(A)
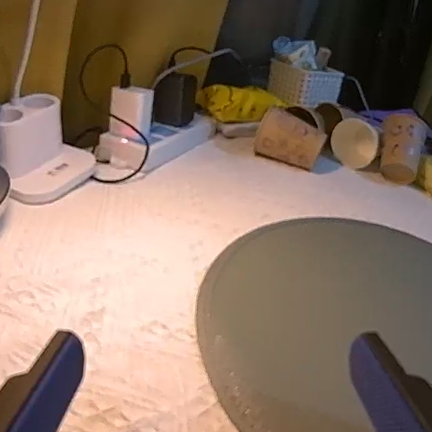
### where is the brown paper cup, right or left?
right

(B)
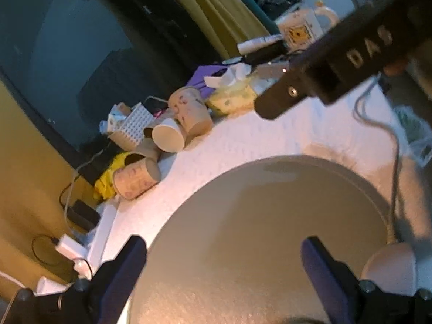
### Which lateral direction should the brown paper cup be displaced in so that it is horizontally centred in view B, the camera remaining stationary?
right

